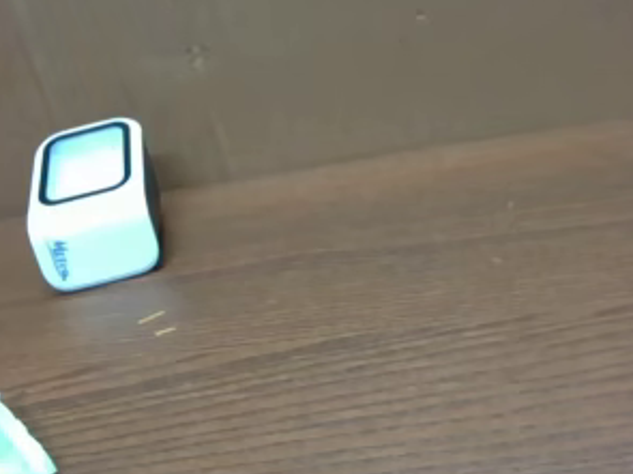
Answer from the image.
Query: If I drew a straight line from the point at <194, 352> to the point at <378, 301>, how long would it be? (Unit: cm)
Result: 11.7 cm or so.
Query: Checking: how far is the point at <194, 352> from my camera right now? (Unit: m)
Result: Its depth is about 0.423 m.
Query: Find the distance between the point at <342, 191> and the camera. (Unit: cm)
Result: I'd estimate 57.5 cm.
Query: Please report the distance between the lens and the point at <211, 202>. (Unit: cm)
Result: About 61.3 cm from the camera.
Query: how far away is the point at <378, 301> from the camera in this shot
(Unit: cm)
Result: The point at <378, 301> sits about 43.0 cm away.
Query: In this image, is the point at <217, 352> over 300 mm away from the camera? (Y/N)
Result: Y
